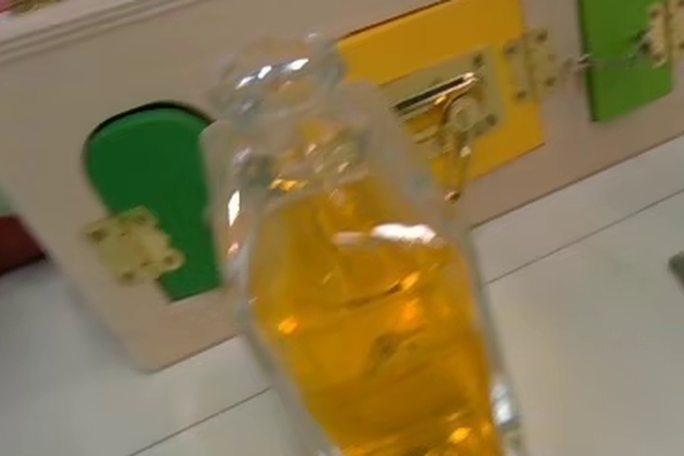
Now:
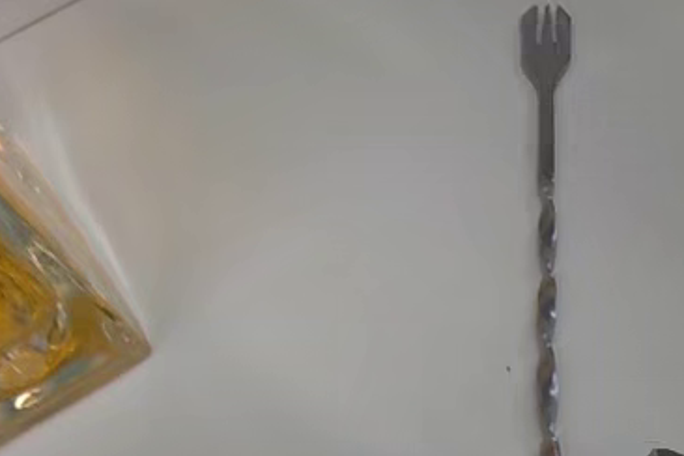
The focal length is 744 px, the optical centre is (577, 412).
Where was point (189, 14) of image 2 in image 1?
[578, 286]
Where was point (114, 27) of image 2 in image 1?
[527, 291]
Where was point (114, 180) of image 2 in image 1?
[520, 399]
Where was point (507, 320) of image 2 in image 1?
out of view
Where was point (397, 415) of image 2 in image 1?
out of view
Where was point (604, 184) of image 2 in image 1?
out of view
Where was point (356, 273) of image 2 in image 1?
out of view
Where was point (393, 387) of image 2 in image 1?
out of view
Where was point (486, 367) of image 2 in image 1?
out of view
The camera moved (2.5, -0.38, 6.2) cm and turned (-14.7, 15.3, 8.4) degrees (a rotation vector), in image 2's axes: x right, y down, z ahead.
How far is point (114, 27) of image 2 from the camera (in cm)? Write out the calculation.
Match in image 1: (527, 291)
Lens distortion: too large to triangulate
Estimated depth ≈ 23.0 cm
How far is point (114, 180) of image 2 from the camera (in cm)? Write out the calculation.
Match in image 1: (520, 399)
Lens distortion: small
Corrected for the turn = (520, 399) rotated by (14.7, -15.3, -8.4) degrees = (288, 221)
Parallax in x = 288 − 114 = 174 px
Pixels from centre = 288 − 577 = -289 px
Depth = (focal length × move right − pixels from centre × move ahead) ÷ parallax = (744 × 2.5 − (-289) × 6.2) ÷ 174 = (1860 − (-1791.8)) ÷ 174 = 3651.8 ÷ 174 = 21.0 cm
